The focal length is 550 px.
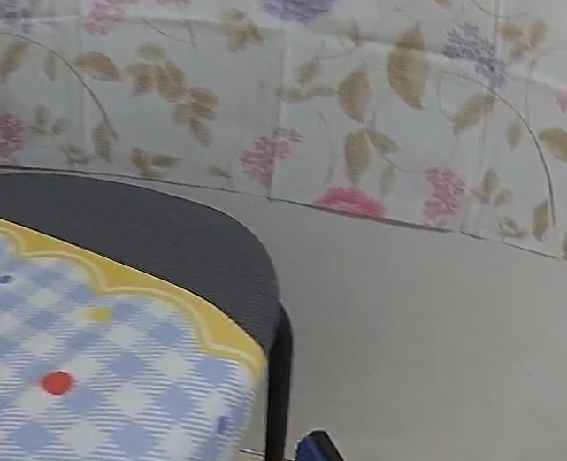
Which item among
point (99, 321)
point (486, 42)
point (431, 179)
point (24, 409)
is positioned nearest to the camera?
point (24, 409)

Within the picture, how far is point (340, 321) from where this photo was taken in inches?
25.92

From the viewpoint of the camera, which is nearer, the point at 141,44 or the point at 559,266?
the point at 141,44

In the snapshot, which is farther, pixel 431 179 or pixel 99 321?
pixel 431 179

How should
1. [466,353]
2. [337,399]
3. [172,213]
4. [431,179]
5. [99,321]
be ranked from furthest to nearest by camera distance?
[337,399], [466,353], [431,179], [172,213], [99,321]

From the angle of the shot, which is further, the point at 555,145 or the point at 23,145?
the point at 23,145

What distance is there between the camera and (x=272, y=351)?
1.265 feet

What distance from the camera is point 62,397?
8.69 inches

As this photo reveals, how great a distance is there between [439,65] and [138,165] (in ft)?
1.130

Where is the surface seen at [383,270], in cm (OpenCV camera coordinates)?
(11.6, 4.3, 62.3)

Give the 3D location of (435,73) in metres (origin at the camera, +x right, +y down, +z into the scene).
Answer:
(0.160, -0.159, 0.526)

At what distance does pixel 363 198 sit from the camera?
0.590 m

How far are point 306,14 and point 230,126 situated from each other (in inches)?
5.68

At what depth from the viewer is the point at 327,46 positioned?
1.724 ft

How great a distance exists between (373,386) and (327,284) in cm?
16.5

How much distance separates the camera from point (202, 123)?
57.0 centimetres

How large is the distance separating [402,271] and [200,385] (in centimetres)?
41.1

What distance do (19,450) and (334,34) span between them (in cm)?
46.4

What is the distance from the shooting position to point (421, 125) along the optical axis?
550mm

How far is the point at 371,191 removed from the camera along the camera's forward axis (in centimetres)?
58.5

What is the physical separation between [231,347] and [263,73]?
342mm

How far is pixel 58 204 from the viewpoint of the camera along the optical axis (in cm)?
39.1

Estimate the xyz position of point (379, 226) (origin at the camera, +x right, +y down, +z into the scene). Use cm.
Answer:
(10.7, -0.7, 60.2)
